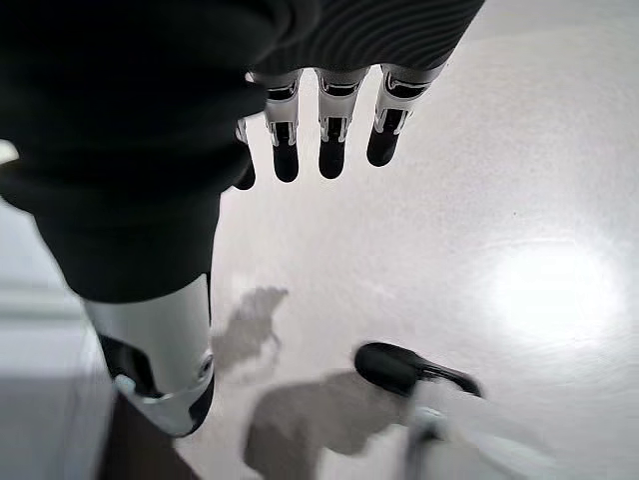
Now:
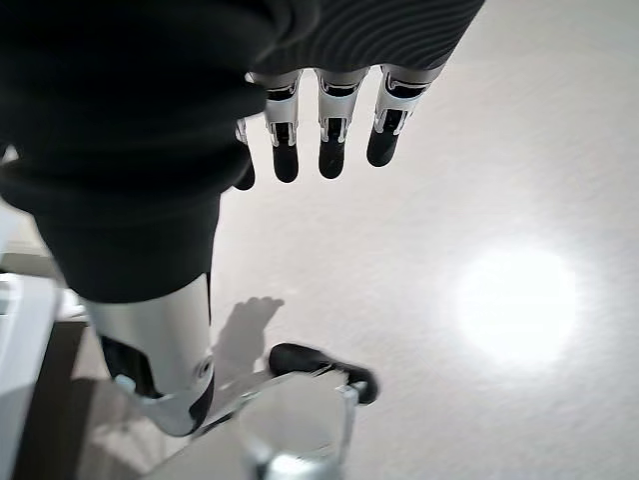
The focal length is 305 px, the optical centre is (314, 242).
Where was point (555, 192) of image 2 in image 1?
out of view
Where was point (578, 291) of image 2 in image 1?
out of view
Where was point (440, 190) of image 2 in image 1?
[552, 168]
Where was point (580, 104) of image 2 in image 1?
out of view
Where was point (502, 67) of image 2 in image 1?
[610, 24]
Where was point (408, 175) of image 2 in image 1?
[510, 154]
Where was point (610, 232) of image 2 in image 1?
out of view
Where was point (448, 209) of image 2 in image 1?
[564, 189]
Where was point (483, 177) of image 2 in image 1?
[603, 150]
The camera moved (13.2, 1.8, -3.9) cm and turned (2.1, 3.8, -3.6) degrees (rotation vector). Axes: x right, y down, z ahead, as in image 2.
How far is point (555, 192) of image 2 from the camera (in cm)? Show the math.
Match in image 1: out of view, so can't triangulate
Estimated depth ~ 53.3 cm
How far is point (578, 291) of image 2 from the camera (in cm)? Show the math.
Match in image 1: out of view, so can't triangulate
Estimated depth ~ 49.3 cm
